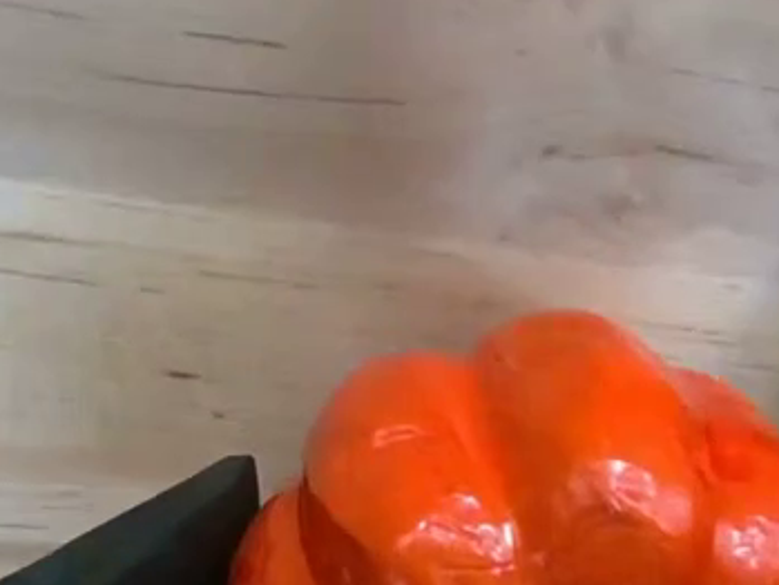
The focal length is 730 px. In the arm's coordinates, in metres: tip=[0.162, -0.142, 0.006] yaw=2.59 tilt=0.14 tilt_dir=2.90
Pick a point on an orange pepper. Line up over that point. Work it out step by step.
Orange pepper: at (543, 552)
Spot straight below the gripper: (526, 486)
Gap right in the picture ≈ -0.006 m, ignoring height (the point only appears right of the landing spot because of the viewpoint)
Gap up in the picture ≈ 0.012 m, ignoring height (the point only appears below the landing spot because of the viewpoint)
Picture right, in the arm's axes = (cos(yaw), sin(yaw)) = (cos(2.59), sin(2.59)) = (-0.852, 0.524)
Picture up, in the arm's axes = (-sin(yaw), cos(yaw)) = (-0.524, -0.852)
Move = gap right · picture right + gap up · picture up = -0.006 · (-0.852, 0.524) + 0.012 · (-0.524, -0.852) = (-0.001, -0.013) m
Target = tip + move = (0.162, -0.142) + (-0.001, -0.013) = (0.161, -0.155) m
Distance to move = √((-0.001)² + (-0.013)²) = 0.013 m
Lined up before the move (within 0.02 m)? 0.013 < 0.02, so yes
